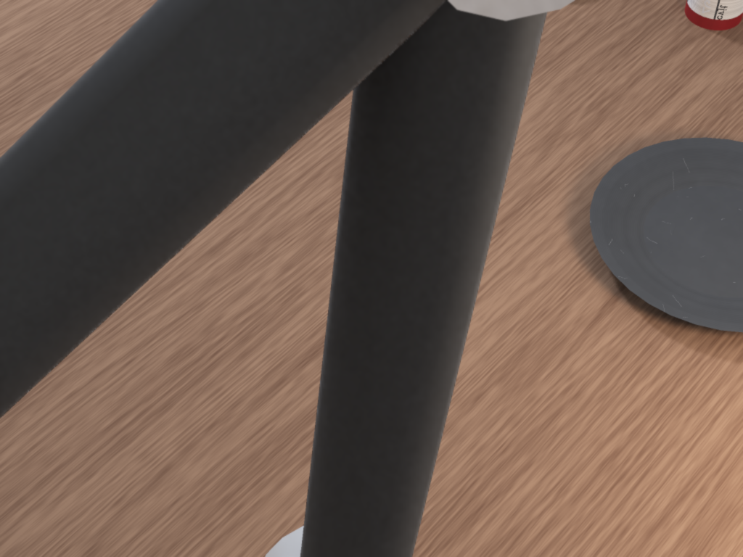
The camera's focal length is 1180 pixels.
**Which lies at a shorter distance from the camera: point x=729, y=167 or point x=511, y=470?
(a) point x=511, y=470
(b) point x=729, y=167**
(a) point x=511, y=470

**Camera distance of point x=599, y=252?
(a) 1.10 metres
(b) 0.12 metres
(c) 0.53 metres
(d) 0.25 metres**
(a) 1.10 metres

**How far is point x=141, y=53 located from point x=702, y=211?
(a) 0.23 metres
(b) 0.45 metres
(c) 0.11 metres
(d) 0.90 metres**
(d) 0.90 metres

**How far away does point x=141, y=53 sit from the point where this was shot?
(a) 0.69 metres
(b) 0.18 metres
(c) 0.09 metres
(d) 0.35 metres**
(d) 0.35 metres

